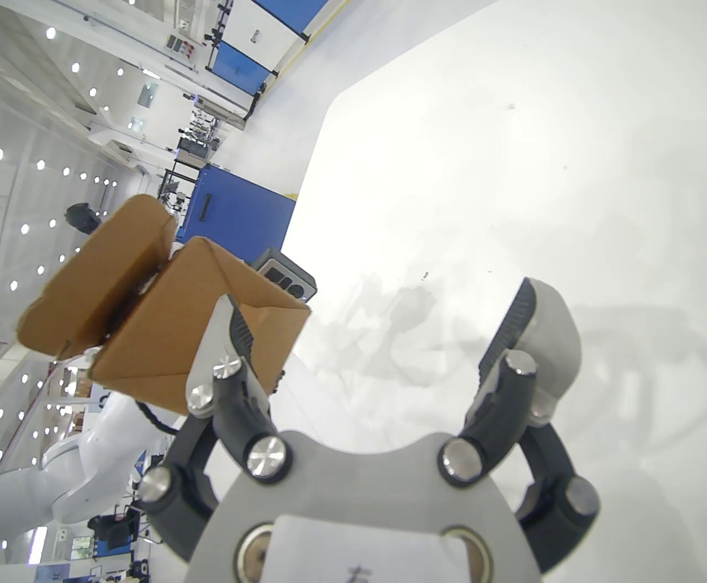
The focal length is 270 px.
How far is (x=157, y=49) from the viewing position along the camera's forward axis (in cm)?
388.2

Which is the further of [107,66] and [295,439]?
[107,66]

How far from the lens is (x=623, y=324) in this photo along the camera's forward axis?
17.8cm

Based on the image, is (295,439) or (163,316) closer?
(295,439)

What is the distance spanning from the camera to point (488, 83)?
0.312 metres

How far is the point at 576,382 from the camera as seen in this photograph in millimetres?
189

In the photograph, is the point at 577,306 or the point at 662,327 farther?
the point at 577,306

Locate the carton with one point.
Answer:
[167, 309]

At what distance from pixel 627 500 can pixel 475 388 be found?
0.380 feet

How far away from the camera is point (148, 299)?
0.126 m

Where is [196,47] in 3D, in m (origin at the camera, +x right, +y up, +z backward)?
(-2.796, 3.961, -4.114)

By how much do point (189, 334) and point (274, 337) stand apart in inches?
2.05

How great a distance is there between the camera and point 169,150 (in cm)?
493.4

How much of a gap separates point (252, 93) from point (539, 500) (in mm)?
6195

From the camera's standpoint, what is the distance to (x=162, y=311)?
0.428 ft

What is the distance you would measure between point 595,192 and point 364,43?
283.4 centimetres

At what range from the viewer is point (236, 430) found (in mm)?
66

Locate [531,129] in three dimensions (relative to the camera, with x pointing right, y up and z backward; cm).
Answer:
(16.8, 15.4, -26.0)
